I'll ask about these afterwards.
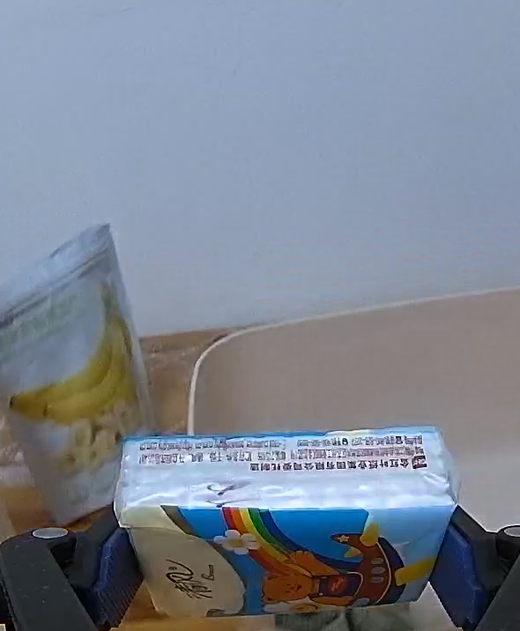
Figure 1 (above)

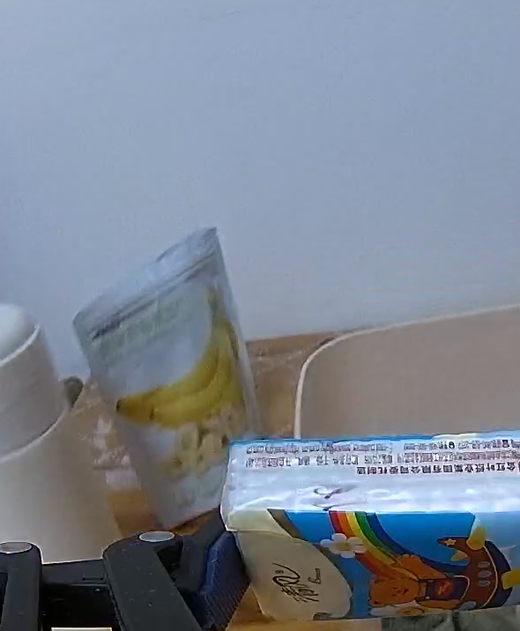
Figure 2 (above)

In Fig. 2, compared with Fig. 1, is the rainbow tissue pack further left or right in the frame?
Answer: Right.
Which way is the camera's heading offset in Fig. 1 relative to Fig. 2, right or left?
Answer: Right.
